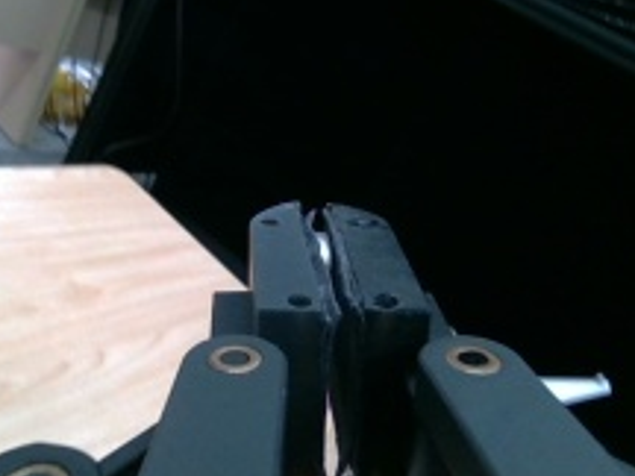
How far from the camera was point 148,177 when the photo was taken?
165.0cm

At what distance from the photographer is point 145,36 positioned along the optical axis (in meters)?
1.504

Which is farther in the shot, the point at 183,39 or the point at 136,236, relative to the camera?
the point at 183,39

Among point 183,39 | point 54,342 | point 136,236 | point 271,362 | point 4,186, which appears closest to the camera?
point 271,362

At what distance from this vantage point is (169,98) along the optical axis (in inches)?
63.17

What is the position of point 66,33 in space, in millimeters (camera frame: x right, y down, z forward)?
(-758, -615, 1843)

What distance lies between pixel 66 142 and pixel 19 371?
1.924 metres

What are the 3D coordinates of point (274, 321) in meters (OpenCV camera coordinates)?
(-0.006, 0.011, 0.081)

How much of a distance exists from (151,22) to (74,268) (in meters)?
1.121

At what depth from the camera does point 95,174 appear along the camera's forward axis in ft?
2.259

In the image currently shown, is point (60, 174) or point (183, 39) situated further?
point (183, 39)

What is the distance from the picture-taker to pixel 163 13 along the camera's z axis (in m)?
1.488

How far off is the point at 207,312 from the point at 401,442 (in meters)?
0.506

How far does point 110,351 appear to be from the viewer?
1.544 ft

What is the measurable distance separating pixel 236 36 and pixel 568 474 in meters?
1.511

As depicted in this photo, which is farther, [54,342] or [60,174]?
[60,174]

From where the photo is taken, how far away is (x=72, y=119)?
7.370ft

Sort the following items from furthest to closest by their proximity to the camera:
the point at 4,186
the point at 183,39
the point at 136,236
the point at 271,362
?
the point at 183,39
the point at 136,236
the point at 4,186
the point at 271,362

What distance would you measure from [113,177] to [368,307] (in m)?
0.666

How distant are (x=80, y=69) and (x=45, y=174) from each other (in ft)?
6.126

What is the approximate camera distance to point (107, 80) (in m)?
1.570

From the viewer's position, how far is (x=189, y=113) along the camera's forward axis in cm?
156.3

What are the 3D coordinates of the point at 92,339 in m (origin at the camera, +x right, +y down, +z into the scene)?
(-0.171, 0.077, 0.470)
